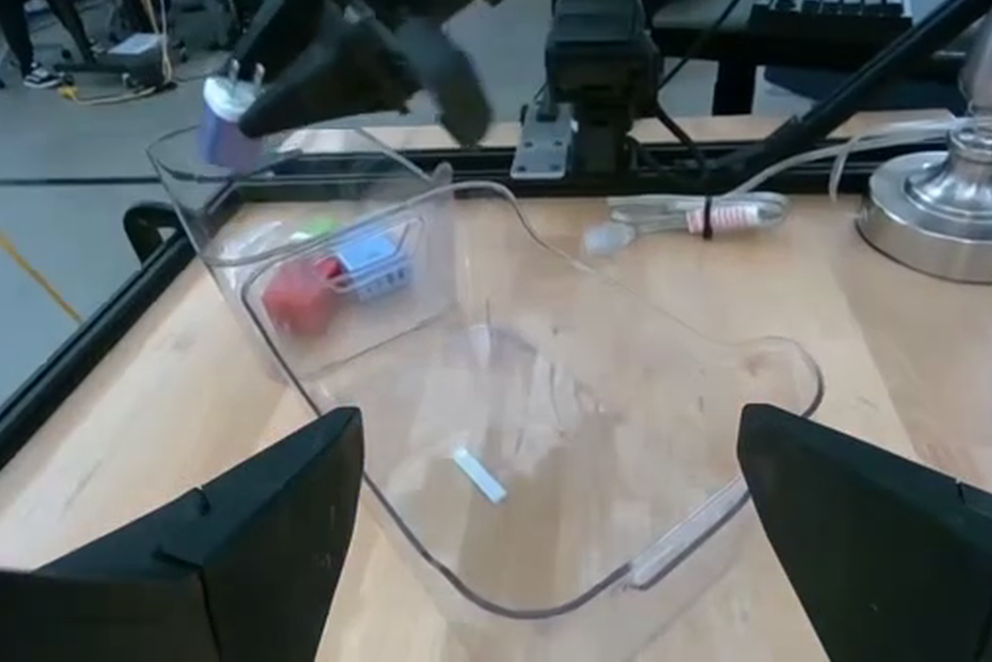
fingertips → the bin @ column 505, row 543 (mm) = 232
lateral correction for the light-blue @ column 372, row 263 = left
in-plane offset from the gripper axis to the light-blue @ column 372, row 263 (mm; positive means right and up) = (-93, -60)
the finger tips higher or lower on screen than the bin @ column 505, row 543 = higher
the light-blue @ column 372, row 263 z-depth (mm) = 438
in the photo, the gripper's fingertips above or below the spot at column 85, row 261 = below
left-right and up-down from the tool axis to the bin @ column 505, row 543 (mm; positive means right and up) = (-3, -163)
